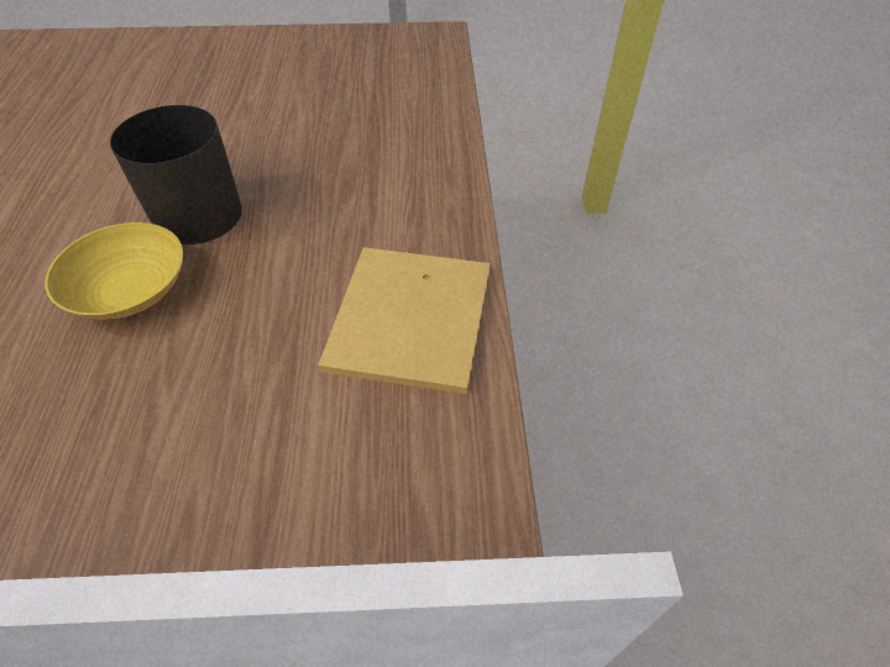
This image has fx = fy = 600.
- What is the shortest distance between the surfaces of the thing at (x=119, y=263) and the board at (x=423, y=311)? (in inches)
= 8.0
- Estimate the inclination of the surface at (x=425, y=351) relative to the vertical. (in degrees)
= 90
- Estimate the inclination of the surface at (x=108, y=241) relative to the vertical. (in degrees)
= 33
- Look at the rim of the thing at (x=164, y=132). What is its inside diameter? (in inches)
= 5.1
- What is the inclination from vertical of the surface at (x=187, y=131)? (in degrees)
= 1
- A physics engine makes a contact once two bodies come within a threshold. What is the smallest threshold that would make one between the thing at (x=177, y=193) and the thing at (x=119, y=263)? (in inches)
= 0.4
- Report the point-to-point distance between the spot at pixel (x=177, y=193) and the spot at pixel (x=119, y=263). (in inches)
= 5.2
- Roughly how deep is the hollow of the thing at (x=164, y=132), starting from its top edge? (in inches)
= 5.2
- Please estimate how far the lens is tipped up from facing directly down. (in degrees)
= 39
